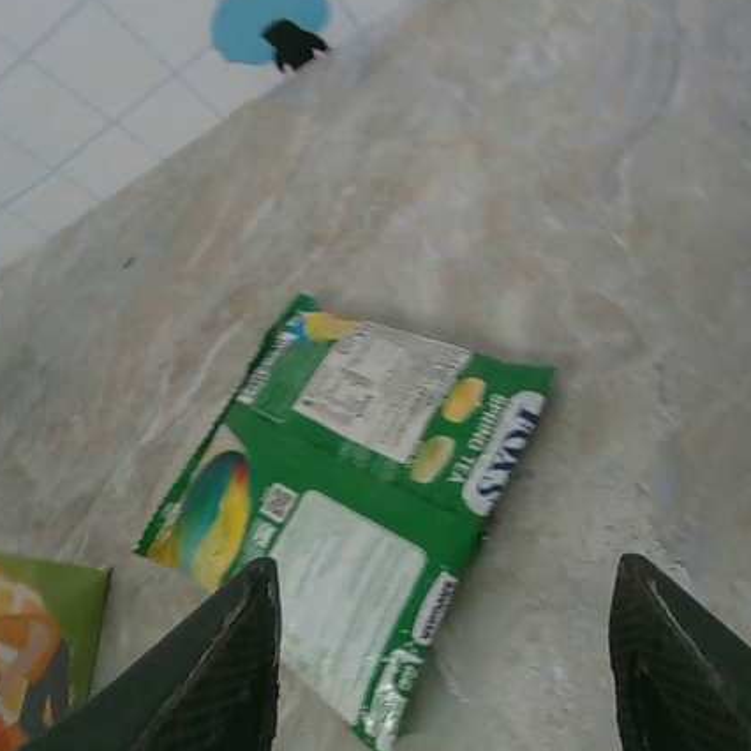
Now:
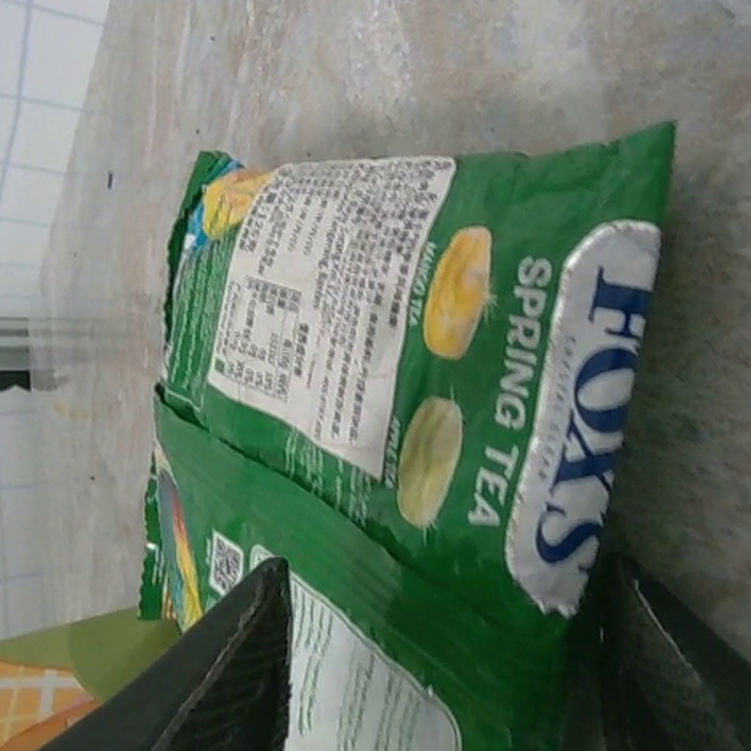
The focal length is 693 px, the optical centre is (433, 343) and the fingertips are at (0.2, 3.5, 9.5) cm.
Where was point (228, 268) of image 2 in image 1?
[323, 358]
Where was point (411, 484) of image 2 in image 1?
[419, 466]
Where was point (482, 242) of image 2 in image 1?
[480, 384]
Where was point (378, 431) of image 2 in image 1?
[408, 444]
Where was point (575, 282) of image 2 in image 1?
[512, 406]
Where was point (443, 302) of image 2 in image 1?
[455, 401]
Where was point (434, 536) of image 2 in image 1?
[428, 486]
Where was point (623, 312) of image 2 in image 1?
[526, 419]
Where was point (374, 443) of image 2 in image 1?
[405, 449]
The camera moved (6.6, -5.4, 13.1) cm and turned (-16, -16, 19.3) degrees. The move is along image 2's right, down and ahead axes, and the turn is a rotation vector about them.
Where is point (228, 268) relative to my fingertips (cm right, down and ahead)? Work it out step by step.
Match in image 1: (323, 358)
Lens distortion: small
Corrected for the turn = (323, 358) rotated by (16, 16, -19.3) degrees = (493, 167)
Disparity in x = 493 - 228 = 265 px
Pixels from centre = 493 - 433 = 60 px
Depth = (focal length * move right - pixels from centre * move ahead) / disparity = (693 * 6.6 - 60 * 13.1) / 265 = (4573.8 - 786) / 265 = 3787.8 / 265 = 14.3 cm
Right of the camera = (x - centre x) * depth / focal length = (228 - 433) * 14.3 / 693 = -4.2 cm
Down from the camera = (y - centre y) * depth / focal length = (268 - 343) * 14.3 / 693 = -1.5 cm
Offset = (right, down, depth) - fingertips = (-4.2, -1.5, 14.3) - (0.2, 3.5, 9.5) = (-4.4, -5.0, 4.8) cm
Would the fingertips close on that exact spot? no
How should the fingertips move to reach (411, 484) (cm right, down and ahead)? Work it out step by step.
Match in image 1: (419, 466)
Lens distortion: small
Corrected for the turn = (419, 466) rotated by (16, 16, -19.3) degrees = (624, 238)
Disparity in y = 238 - 484 = -246 px
Pixels from centre = 238 - 343 = -105 px
Depth = (focal length * move down - pixels from centre * move ahead) / disparity = (693 * (-5.4) - (-105) * 13.1) / (-246) = (-3742.2 - (-1375.5)) / (-246) = -2366.7 / (-246) = 9.6 cm
Right of the camera = (x - centre x) * depth / focal length = (411 - 433) * 9.6 / 693 = -0.3 cm
Down from the camera = (y - centre y) * depth / focal length = (484 - 343) * 9.6 / 693 = 2.0 cm
Offset = (right, down, depth) - fingertips = (-0.3, 2.0, 9.6) - (0.2, 3.5, 9.5) = (-0.5, -1.5, 0.1) cm
Would the fingertips close on that exact spot? maybe
